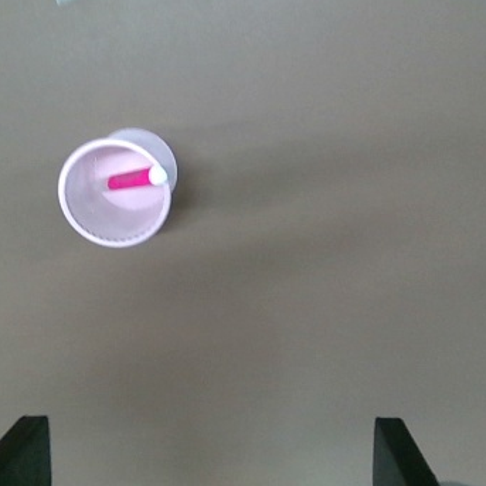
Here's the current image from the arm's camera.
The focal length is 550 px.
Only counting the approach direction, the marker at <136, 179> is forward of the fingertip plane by 37.2 centimetres.
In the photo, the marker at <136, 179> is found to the left of the gripper.
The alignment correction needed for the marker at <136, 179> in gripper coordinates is 9.9 centimetres to the left and 6.9 centimetres up.
